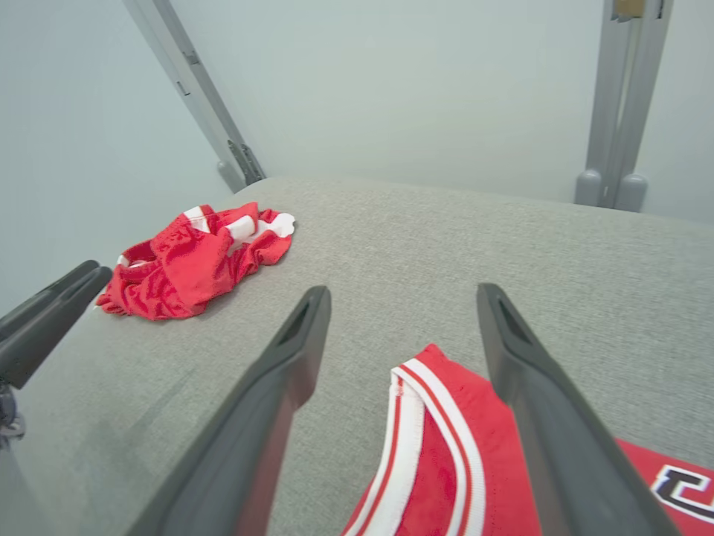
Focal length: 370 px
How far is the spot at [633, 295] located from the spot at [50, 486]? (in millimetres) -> Approximately 534mm.
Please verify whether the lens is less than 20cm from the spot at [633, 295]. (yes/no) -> No.
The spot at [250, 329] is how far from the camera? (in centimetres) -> Approximately 37.5cm.
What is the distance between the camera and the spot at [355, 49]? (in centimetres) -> Approximately 71.1cm.
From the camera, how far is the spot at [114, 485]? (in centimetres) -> Approximately 31.9cm.
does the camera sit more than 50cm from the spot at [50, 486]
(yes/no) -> No.
